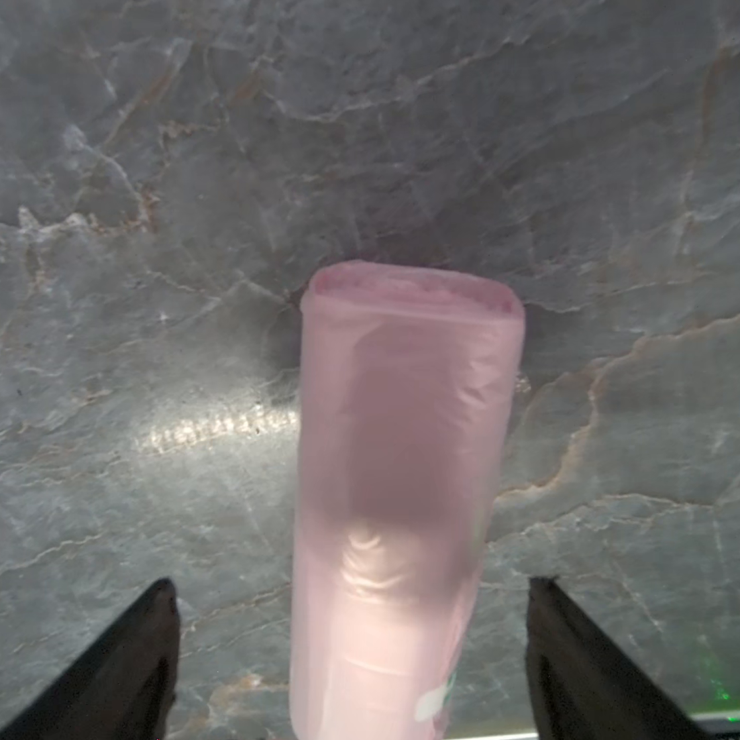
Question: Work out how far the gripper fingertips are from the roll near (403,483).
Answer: 2.9 cm in a straight line.

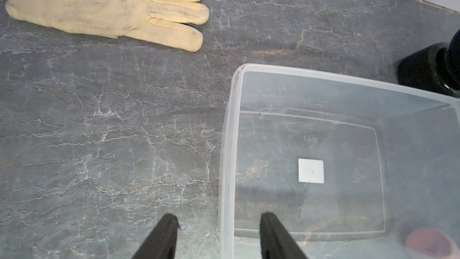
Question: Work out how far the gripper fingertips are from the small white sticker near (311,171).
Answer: 22.6 cm in a straight line.

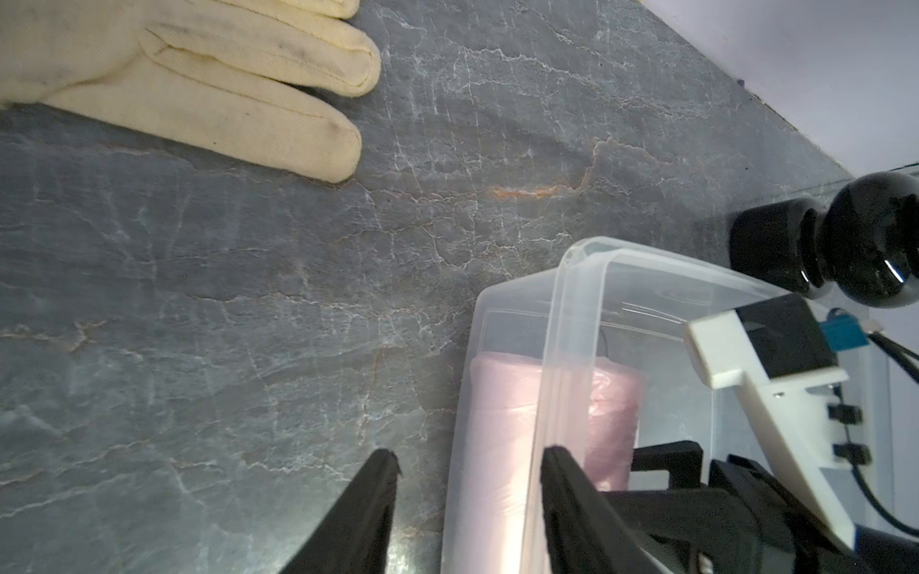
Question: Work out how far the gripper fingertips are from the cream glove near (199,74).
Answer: 17.0 cm in a straight line.

